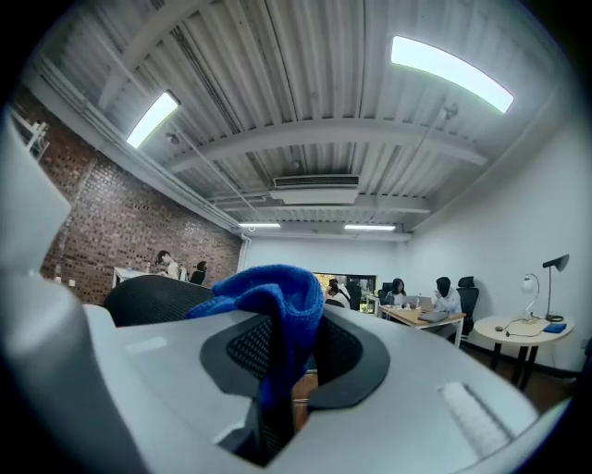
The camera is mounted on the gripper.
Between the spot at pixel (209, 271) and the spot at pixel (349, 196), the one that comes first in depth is the spot at pixel (349, 196).
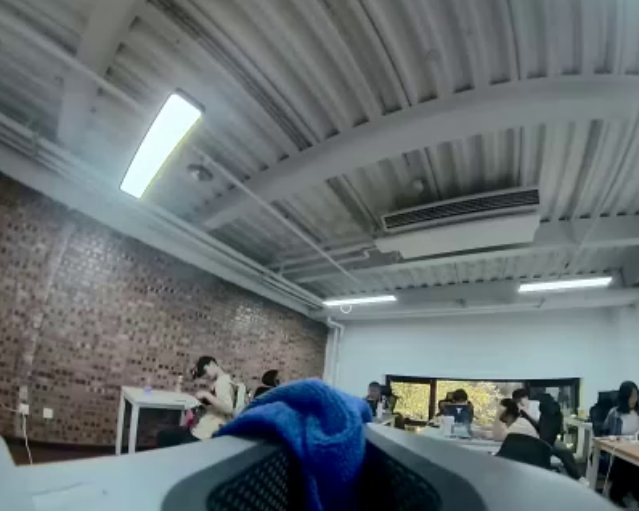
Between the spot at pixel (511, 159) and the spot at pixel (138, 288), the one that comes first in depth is the spot at pixel (511, 159).
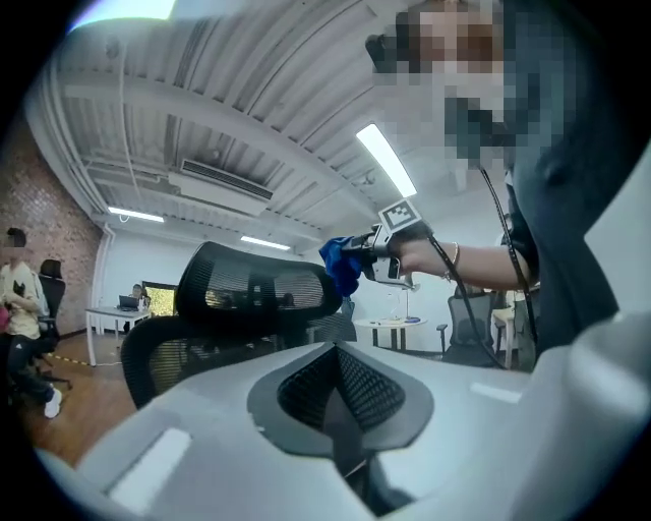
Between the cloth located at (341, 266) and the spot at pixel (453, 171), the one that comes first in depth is the cloth located at (341, 266).
